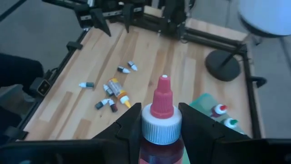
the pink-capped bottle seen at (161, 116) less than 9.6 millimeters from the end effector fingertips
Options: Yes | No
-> No
